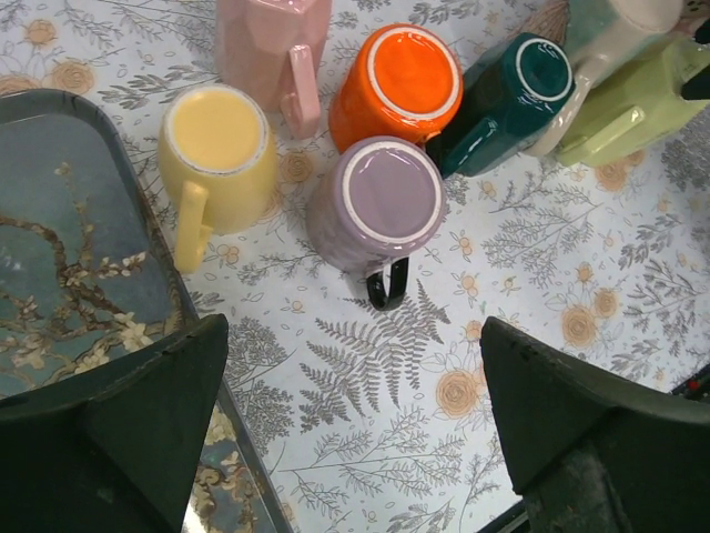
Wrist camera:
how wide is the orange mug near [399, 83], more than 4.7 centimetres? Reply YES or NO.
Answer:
YES.
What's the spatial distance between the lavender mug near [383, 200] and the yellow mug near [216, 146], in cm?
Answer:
About 10.9 centimetres.
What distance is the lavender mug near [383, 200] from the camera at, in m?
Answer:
About 0.288 metres.
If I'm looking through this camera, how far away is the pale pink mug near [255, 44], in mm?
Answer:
About 280 millimetres.
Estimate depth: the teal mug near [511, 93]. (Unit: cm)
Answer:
About 30.0 centimetres.
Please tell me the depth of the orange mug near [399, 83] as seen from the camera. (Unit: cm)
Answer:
About 30.3 centimetres.
